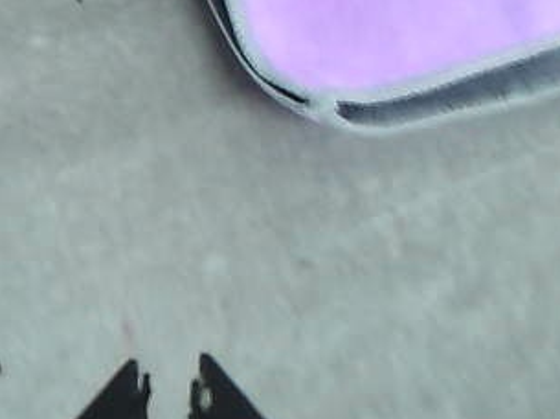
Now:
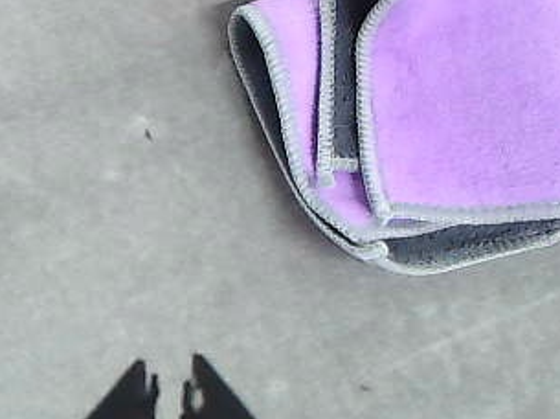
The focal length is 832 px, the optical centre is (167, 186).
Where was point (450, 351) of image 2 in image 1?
[392, 226]
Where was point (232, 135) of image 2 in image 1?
out of view
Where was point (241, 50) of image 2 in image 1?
out of view
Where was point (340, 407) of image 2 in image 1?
[279, 281]
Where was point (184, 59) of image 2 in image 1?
out of view
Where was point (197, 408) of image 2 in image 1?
on the gripper
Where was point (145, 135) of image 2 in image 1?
out of view
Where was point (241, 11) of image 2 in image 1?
out of view
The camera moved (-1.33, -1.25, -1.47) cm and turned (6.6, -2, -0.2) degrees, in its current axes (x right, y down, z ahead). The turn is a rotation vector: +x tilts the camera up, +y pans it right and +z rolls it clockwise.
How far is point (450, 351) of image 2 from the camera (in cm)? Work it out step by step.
Match in image 1: (392, 226)
Lens distortion: small
With the camera's turn undone = (392, 226) rotated by (-6.6, 2, 0.2) degrees = (426, 325)
Parallax in y = 325 − 351 = -26 px
Pixels from centre = 325 − 186 = 139 px
Depth = (focal length × move down − pixels from centre × move ahead) / parallax = (832 × (-1.25) − 139 × (-1.47)) / (-26) = (-1040 − (-204.33)) / (-26) = -835.67 / (-26) = 32.1 cm
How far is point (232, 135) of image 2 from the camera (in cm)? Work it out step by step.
Match in image 1: out of view, so can't triangulate
Depth ≈ 31.7 cm
